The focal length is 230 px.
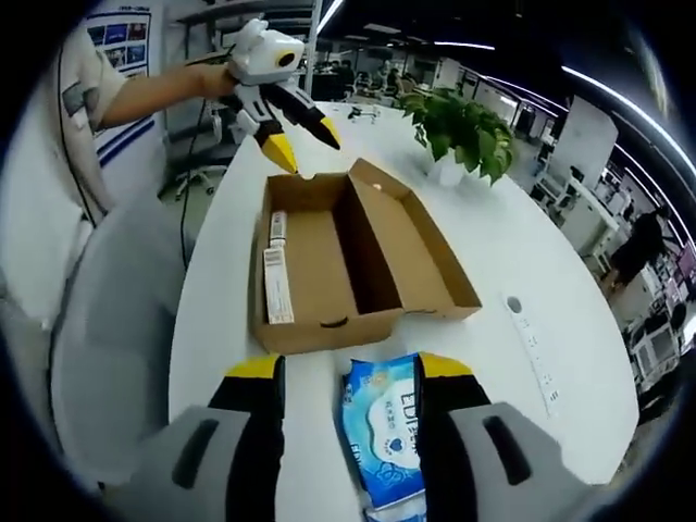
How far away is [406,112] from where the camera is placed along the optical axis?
23.20 inches

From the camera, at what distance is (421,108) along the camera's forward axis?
533mm

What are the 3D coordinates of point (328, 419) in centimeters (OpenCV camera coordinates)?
(-2.3, 18.9, 21.8)

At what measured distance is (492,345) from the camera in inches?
11.87

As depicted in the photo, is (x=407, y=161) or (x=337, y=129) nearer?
(x=407, y=161)

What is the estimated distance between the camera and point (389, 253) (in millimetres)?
296

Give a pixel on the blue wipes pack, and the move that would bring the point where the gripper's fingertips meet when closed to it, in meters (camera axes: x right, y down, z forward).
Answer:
(383, 440), offset (0.025, 0.137, 0.053)

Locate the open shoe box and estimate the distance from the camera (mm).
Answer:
(348, 256), 391 mm

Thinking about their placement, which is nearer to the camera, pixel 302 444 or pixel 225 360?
pixel 302 444

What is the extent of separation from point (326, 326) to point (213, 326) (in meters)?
0.178

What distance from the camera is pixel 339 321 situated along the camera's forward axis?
0.737 ft

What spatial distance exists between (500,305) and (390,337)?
23.8 centimetres

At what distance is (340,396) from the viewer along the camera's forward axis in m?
0.240

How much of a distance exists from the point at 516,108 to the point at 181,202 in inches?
270.13

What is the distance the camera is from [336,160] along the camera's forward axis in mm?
652

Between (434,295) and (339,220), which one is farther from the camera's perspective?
(339,220)

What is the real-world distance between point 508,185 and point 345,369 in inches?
39.13

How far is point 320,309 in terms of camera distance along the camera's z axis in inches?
12.47

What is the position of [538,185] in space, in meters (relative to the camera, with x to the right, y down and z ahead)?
(2.639, -0.997, 2.247)
